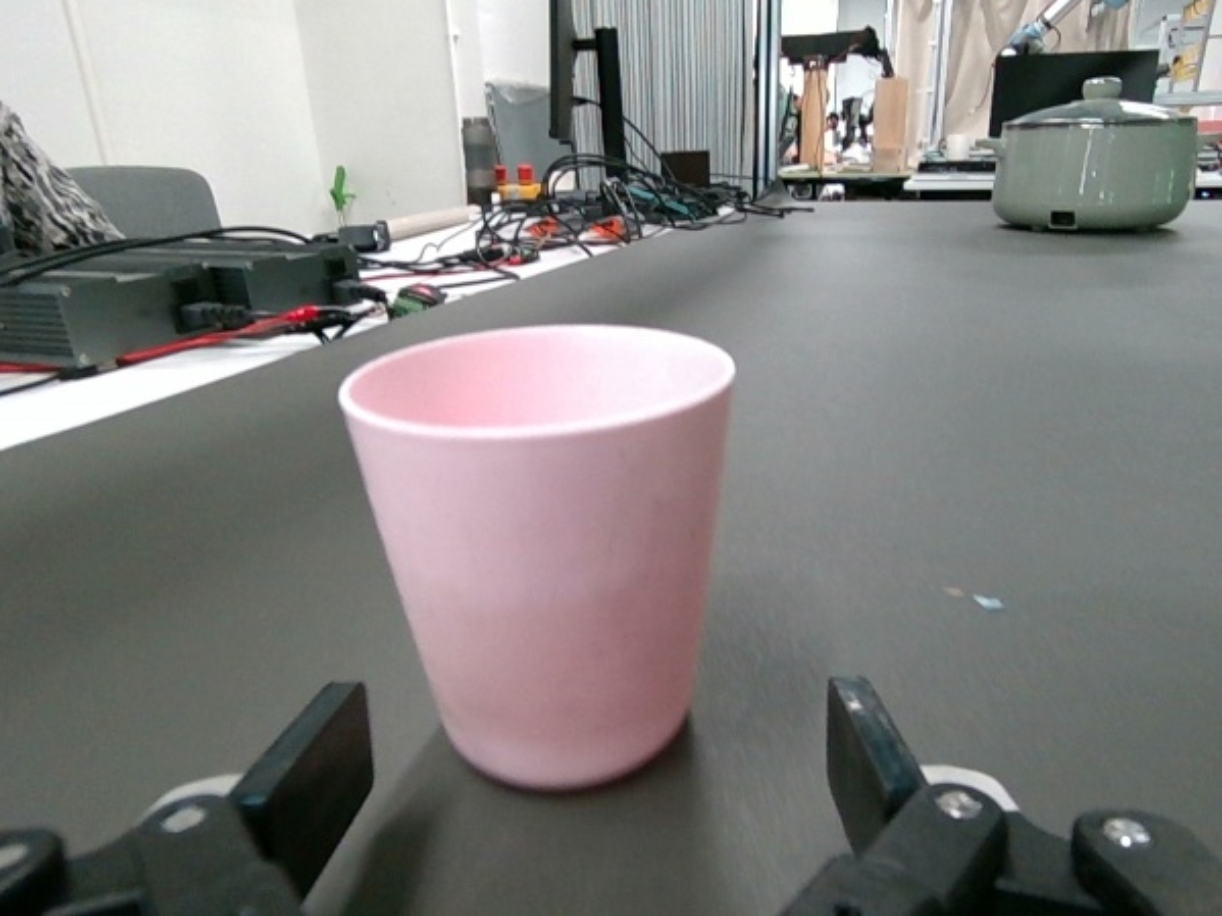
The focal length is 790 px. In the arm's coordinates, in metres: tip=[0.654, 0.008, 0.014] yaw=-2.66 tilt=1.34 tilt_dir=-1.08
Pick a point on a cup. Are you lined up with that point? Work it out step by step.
Cup: at (539, 462)
Going straight down, the gripper lands at: (606, 763)
Gap right in the image ≈ -0.004 m
Gap up in the image ≈ -0.019 m (as if seen from straight overhead; perspective puts the point's pixel above the landing spot)
Image right, in the arm's axes = (cos(yaw), sin(yaw)) = (cos(-2.66), sin(-2.66)) = (-0.886, -0.463)
Image up, in the arm's axes = (-sin(yaw), cos(yaw)) = (0.463, -0.886)
Move = gap right · image right + gap up · image up = -0.004 · (-0.886, -0.463) + (-0.019) · (0.463, -0.886) = (-0.005, 0.019) m
New position = tip + move = (0.654, 0.008) + (-0.005, 0.019) = (0.649, 0.027) m
Length of the move = √((-0.005)² + 0.019²) = 0.01965 m
Lined up (within 0.02 m)? 0.01965 < 0.02, so yes
